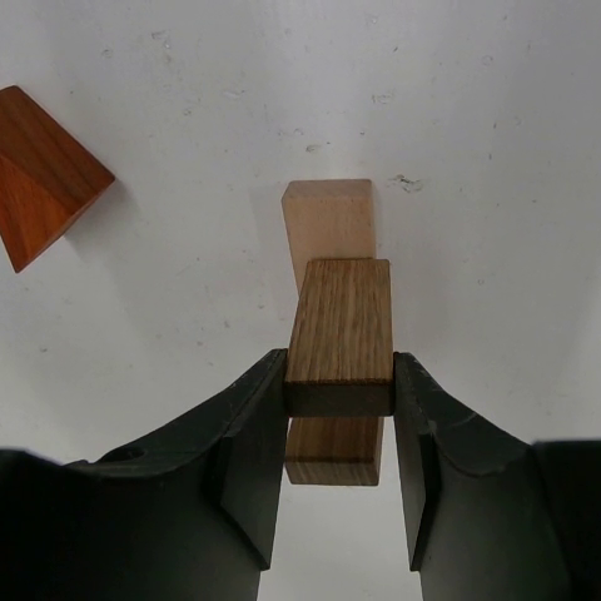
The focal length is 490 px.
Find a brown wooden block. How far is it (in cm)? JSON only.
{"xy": [332, 451], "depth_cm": 14.9}
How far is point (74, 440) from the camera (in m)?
0.29
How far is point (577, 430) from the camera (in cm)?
24.0
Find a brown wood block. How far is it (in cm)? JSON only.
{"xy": [39, 178], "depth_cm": 15.4}
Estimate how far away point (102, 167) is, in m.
0.18
